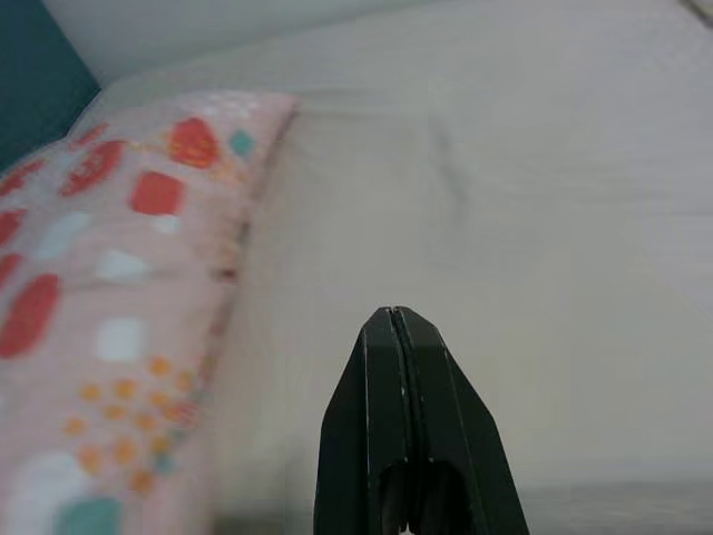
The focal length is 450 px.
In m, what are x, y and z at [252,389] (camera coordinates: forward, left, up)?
(0.443, 0.101, -0.123)

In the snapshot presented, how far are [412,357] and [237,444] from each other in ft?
1.244

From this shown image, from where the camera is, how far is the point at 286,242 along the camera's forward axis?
556mm

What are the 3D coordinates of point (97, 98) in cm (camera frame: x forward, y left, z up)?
(91.6, 52.3, 33.5)

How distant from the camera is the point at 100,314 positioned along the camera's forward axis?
1.270 ft

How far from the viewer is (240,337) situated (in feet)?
1.566

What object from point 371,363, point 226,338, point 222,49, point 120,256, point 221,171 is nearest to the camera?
point 371,363

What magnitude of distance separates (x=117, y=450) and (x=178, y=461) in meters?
0.047

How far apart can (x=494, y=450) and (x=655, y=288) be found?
0.457m

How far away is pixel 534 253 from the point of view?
48.4 centimetres

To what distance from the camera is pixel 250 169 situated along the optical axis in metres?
0.576

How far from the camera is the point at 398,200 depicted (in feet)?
1.867

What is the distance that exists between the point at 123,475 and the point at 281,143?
19.37 inches

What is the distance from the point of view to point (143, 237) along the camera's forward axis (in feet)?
1.423

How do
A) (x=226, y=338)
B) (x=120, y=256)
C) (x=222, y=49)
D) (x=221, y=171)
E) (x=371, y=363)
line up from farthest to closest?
(x=222, y=49) > (x=221, y=171) > (x=226, y=338) > (x=120, y=256) > (x=371, y=363)

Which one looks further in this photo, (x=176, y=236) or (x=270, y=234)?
(x=270, y=234)

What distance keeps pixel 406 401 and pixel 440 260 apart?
43.3 cm

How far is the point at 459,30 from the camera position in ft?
2.729

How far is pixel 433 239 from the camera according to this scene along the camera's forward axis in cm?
52.0

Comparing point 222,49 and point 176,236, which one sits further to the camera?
point 222,49

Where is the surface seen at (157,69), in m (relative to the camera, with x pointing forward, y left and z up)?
(0.936, 0.410, 0.402)

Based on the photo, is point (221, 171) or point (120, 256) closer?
point (120, 256)

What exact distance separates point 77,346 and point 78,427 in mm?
67
